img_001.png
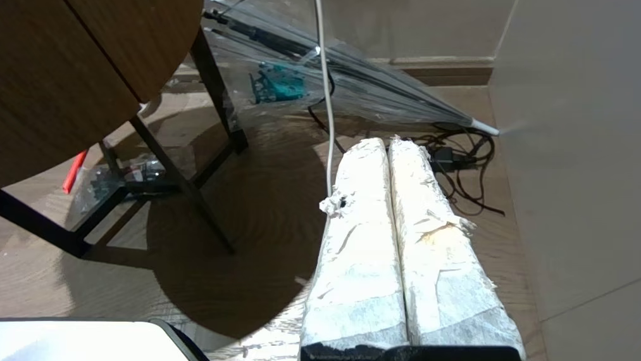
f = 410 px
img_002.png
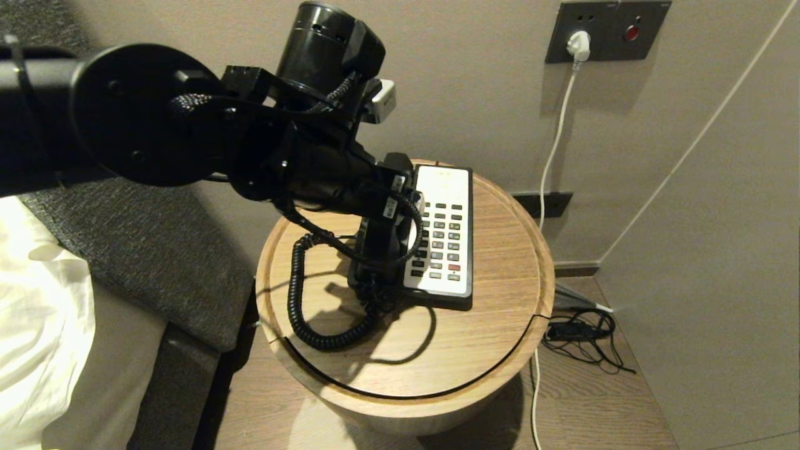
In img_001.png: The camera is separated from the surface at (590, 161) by 48.5 cm.
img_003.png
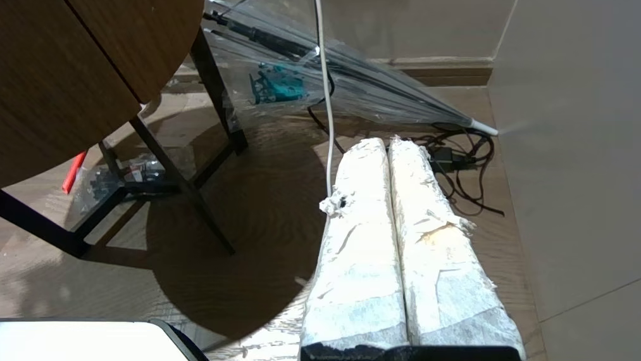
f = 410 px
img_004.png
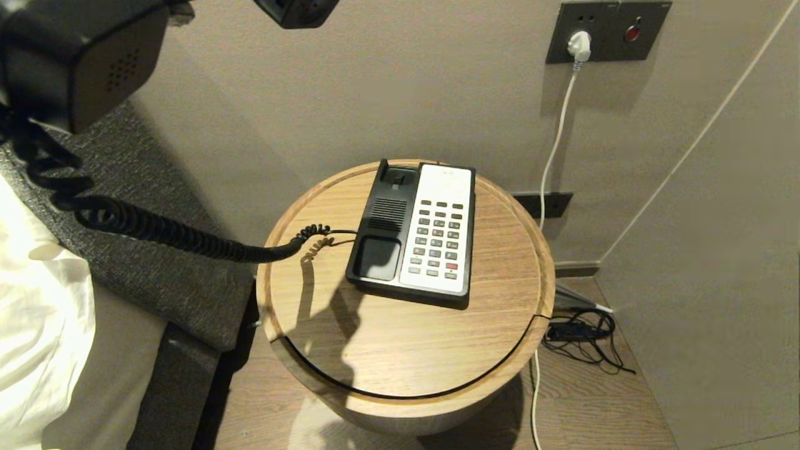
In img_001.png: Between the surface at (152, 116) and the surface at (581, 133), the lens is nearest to the surface at (581, 133).
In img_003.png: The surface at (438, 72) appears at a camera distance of 86.7 cm.
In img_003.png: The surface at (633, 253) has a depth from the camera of 41.0 cm.
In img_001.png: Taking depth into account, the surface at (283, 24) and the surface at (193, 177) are 33.3 cm apart.
